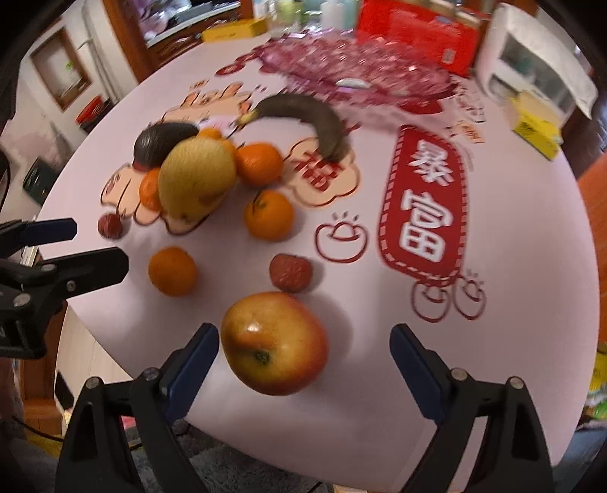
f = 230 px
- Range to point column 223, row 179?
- 15.9 centimeters
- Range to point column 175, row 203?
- 15.5 centimeters
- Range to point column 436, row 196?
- 20.5 centimeters
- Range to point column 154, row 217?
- 20.4 centimeters
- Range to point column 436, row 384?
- 6.5 centimeters
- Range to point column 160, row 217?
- 20.4 centimeters
